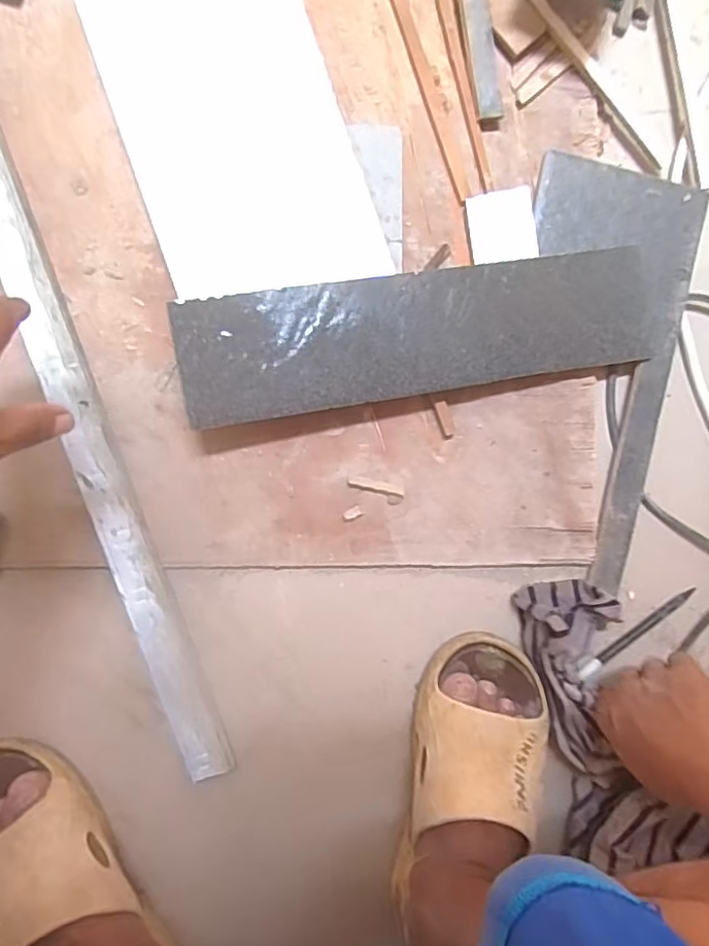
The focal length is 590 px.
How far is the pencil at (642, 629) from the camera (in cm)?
53.7
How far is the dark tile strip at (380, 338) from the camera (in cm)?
47.1
